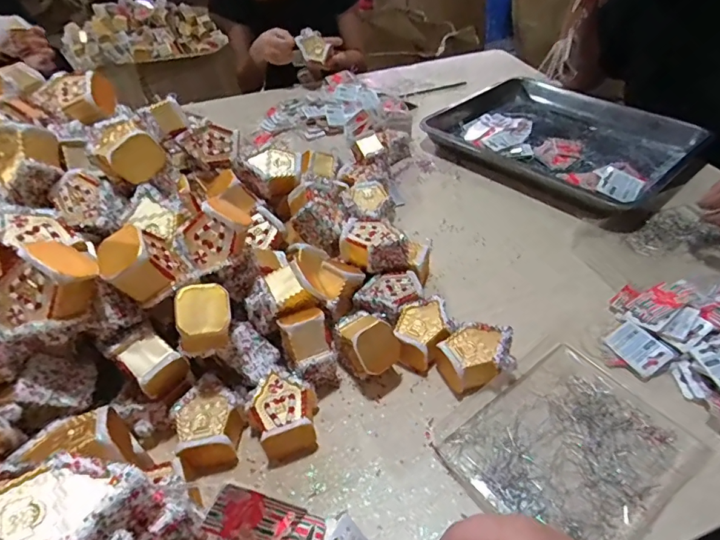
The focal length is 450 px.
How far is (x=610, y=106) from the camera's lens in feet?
2.732

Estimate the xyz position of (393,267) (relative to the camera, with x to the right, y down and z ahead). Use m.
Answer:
(0.044, -0.003, 0.572)

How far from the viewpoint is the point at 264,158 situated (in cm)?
61.1

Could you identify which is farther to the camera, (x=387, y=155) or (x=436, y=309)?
(x=387, y=155)

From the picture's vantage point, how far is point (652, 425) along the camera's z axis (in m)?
0.430

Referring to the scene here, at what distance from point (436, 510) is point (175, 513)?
0.733 feet

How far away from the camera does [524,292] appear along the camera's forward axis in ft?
1.903

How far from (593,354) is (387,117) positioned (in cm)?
59.8

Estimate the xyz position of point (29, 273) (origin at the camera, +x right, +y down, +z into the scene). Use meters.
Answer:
(-0.261, 0.003, 0.380)

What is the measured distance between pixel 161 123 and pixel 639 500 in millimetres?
682

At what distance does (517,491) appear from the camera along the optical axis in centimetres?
40.1

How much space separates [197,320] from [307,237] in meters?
0.213

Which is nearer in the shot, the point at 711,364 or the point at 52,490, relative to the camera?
the point at 52,490

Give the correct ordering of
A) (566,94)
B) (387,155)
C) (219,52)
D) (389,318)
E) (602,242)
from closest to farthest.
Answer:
1. (389,318)
2. (602,242)
3. (387,155)
4. (566,94)
5. (219,52)

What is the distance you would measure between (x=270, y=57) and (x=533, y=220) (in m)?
0.776

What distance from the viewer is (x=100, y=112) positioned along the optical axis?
595 mm

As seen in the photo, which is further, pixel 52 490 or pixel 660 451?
pixel 660 451

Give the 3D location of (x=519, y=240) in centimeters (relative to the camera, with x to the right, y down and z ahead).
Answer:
(23.7, -4.3, 65.1)

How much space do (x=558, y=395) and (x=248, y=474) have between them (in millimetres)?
325

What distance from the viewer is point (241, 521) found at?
0.309m

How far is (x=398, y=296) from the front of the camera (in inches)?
21.33

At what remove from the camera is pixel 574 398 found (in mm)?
463

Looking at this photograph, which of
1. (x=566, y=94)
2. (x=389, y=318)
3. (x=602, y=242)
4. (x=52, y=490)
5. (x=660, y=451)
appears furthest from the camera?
(x=566, y=94)
